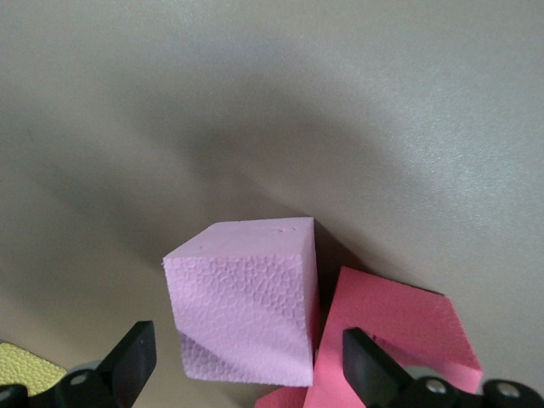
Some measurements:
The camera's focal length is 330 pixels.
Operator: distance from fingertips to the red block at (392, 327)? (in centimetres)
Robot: From the fingertips, the distance to the red block at (392, 327) comes to 6.6 cm.
